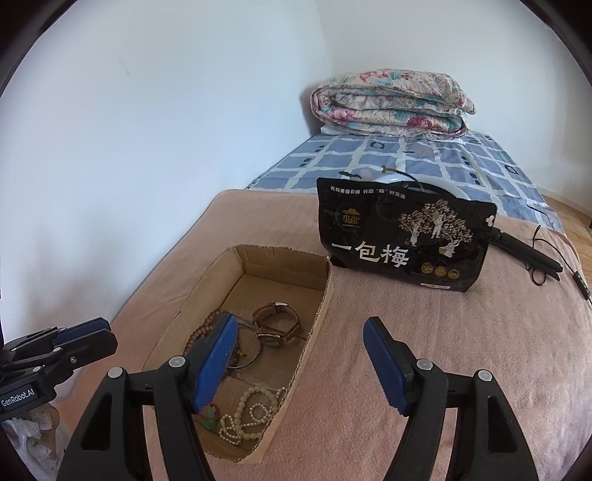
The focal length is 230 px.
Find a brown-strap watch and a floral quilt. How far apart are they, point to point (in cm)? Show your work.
Brown-strap watch: pixel (274, 338), depth ~ 26.8 cm
Floral quilt: pixel (411, 104), depth ~ 71.0 cm
Difference across the image ~ 89.8 cm
Depth difference = 71.0 - 26.8 = 44.2 cm
Total distance = sqrt(difference across the image**2 + depth difference**2) = sqrt(89.8**2 + 44.2**2) = 100.1 cm
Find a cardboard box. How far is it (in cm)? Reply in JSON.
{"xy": [247, 278], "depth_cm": 36.6}
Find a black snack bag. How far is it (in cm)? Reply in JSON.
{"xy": [428, 239], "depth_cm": 25.2}
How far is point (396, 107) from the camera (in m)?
0.756
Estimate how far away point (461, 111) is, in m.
0.614
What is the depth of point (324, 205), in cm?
30.2
